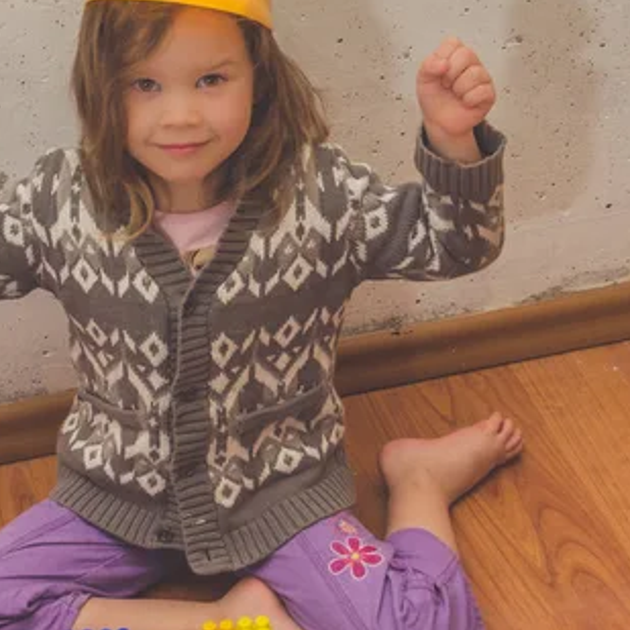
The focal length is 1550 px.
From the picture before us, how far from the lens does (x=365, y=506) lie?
1.27m

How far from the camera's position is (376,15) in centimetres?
122

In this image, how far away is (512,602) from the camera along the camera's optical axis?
1.18m

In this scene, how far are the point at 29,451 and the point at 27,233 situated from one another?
30 cm

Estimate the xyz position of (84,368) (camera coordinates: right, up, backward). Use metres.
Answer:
(-0.17, -0.04, -1.16)

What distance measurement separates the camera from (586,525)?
1252mm

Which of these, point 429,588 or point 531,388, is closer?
point 429,588

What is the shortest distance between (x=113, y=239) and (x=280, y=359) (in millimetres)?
155

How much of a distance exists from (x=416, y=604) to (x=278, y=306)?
235 mm

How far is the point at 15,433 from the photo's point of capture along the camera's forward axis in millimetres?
1325

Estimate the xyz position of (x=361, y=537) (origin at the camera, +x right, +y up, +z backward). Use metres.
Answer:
(0.04, -0.17, -1.15)

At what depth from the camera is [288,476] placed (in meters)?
1.16

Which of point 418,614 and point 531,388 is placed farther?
point 531,388

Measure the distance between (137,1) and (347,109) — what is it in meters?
0.30

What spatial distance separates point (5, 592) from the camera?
1.12 m

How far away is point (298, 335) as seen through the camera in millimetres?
1133

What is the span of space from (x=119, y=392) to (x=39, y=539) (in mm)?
132

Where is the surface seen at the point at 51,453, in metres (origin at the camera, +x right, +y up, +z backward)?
(-0.23, -0.12, -1.35)

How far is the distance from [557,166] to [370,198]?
0.94ft

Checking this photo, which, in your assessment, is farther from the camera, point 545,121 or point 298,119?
point 545,121

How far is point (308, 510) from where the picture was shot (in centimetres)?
116
